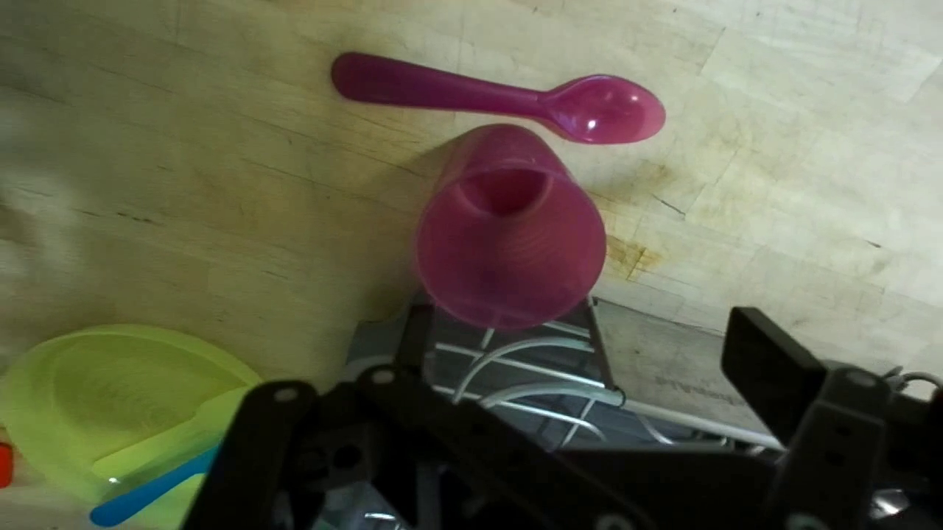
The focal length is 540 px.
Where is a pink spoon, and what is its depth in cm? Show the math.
Position in the image: (471, 91)
Edge pixels: (333, 85), (665, 115)
Apparent span = √((665 - 333)² + (115 - 85)²) = 333 px
True span ≈ 16.2 cm
Depth = focal length × true span / apparent span = 540 × 16.2 / 333 = 26.3 cm
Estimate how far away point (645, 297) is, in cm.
32.7
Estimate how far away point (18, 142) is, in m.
0.276
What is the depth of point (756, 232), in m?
0.304
